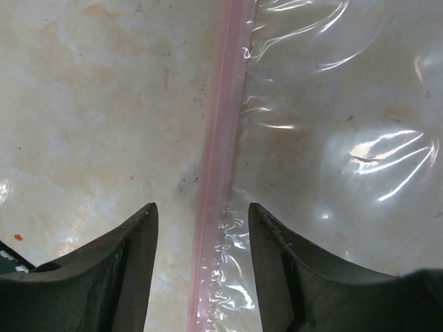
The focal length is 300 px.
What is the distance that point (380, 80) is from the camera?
0.134m

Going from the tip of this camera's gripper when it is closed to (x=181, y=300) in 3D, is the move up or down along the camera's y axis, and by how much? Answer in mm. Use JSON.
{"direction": "down", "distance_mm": 64}

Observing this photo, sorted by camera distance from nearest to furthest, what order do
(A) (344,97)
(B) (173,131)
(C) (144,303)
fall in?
(C) (144,303) → (A) (344,97) → (B) (173,131)

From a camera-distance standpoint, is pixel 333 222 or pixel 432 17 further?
pixel 333 222

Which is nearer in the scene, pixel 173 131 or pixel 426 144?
pixel 426 144

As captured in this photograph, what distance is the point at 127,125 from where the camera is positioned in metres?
0.168

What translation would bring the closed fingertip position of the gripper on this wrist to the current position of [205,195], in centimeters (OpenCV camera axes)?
(0.0, -0.5, 1.8)

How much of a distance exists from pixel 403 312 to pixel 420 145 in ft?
0.396

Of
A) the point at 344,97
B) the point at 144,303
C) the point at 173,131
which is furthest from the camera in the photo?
the point at 173,131

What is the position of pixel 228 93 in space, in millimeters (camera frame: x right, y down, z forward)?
(3, -36, 151)

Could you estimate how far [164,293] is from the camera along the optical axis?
0.189 m

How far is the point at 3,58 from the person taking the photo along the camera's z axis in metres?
0.177

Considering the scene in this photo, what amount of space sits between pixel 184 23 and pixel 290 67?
56mm

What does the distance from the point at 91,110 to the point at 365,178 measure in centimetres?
15.2

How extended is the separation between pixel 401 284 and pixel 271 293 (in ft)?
0.212

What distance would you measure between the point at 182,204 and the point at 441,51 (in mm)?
141

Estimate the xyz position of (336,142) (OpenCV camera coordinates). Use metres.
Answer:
(0.054, -0.011, 0.144)

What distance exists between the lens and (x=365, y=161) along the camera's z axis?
0.469 feet

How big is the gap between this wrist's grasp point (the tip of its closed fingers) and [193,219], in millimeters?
26

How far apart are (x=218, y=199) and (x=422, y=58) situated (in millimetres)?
114

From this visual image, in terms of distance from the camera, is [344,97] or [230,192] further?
[230,192]

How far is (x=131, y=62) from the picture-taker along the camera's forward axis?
15.9cm

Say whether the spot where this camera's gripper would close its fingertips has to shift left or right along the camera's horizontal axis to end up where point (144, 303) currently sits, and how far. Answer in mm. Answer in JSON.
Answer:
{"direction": "left", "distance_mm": 21}

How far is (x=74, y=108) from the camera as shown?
0.173 m

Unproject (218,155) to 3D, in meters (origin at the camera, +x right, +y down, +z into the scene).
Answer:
(-0.002, -0.006, 0.159)

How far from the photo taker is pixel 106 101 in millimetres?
167

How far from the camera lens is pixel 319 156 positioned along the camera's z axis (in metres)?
0.147
